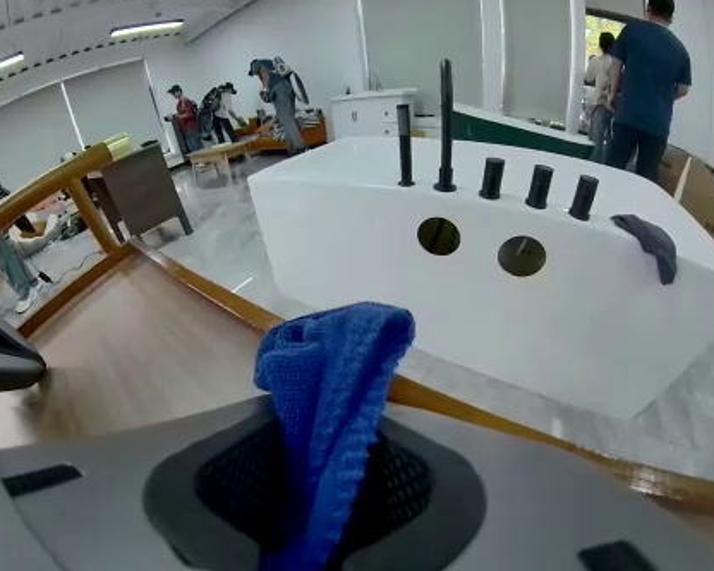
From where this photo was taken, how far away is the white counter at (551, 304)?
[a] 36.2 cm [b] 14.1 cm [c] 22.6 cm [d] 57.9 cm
[d] 57.9 cm

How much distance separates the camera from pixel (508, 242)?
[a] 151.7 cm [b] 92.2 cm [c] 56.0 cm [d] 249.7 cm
[c] 56.0 cm

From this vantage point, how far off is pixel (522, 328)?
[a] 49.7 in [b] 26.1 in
[b] 26.1 in

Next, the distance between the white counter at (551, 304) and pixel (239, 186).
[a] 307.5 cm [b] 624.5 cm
[a] 307.5 cm

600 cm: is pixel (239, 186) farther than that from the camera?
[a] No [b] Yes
[a] No

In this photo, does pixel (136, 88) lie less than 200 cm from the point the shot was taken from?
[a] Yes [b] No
[b] No

